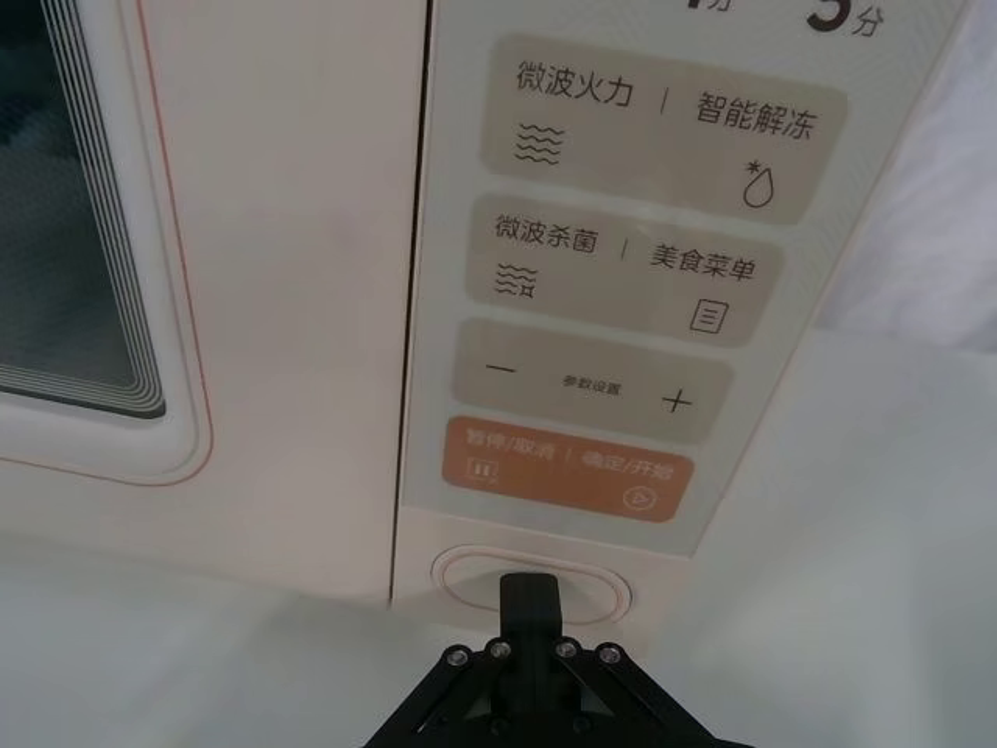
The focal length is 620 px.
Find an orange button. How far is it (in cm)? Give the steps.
Position in the image: (564, 465)
Edge pixels: (445, 448), (682, 492)
Apparent span = √((682 - 445)² + (492 - 448)²) = 241 px
Actual span ≈ 5.8 cm
Depth = focal length · actual span / apparent span = 620 · 5.8 / 241 = 14.9 cm
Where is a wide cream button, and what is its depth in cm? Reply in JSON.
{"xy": [469, 575], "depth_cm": 17.5}
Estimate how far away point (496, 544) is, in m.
0.166
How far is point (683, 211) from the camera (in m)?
0.109
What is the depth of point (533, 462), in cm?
14.7
